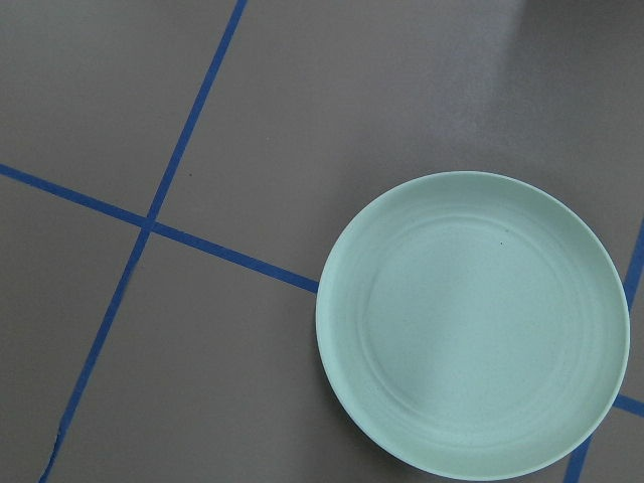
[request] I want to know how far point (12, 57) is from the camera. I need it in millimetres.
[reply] 495mm
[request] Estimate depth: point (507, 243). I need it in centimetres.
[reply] 38.0cm
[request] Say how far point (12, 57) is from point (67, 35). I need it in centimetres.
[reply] 6.7cm
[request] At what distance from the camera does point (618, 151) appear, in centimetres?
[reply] 38.4cm
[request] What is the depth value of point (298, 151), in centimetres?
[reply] 42.6cm
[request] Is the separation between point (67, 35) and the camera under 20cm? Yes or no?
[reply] no
